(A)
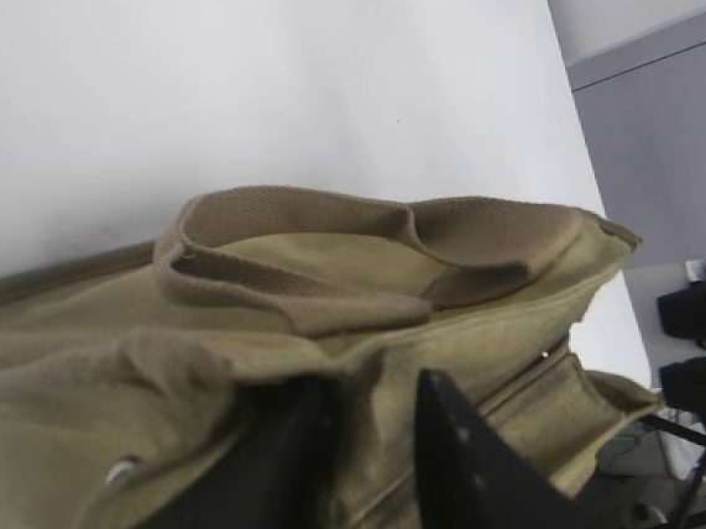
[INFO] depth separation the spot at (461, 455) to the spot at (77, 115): 23 cm
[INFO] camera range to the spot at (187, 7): 36 cm
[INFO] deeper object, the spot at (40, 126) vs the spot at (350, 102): the spot at (350, 102)
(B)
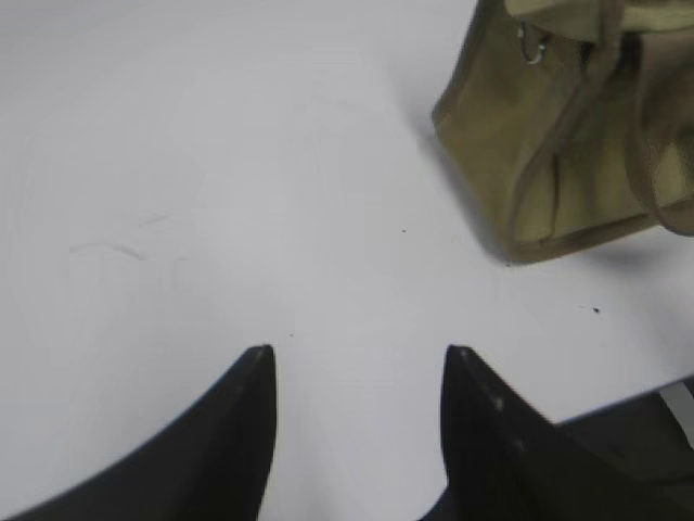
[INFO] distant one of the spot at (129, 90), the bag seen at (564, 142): the spot at (129, 90)
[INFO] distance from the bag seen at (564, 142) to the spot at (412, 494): 23 cm
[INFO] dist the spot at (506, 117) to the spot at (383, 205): 12 cm
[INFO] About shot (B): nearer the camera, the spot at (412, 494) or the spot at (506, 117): the spot at (412, 494)
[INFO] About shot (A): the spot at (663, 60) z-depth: 106 cm
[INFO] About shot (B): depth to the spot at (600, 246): 43 cm
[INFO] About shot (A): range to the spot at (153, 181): 34 cm
